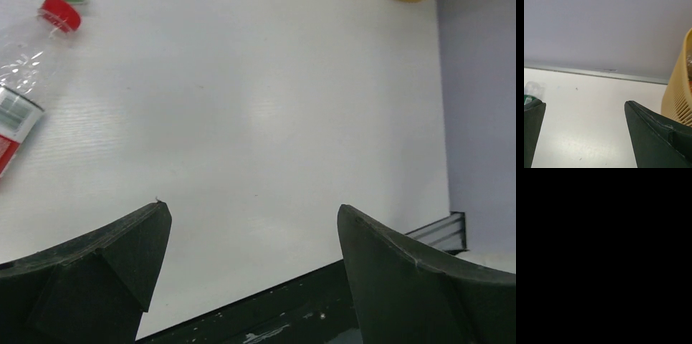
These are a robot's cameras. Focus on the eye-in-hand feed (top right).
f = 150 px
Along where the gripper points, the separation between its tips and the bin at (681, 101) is 85 mm.
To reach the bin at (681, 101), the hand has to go right.
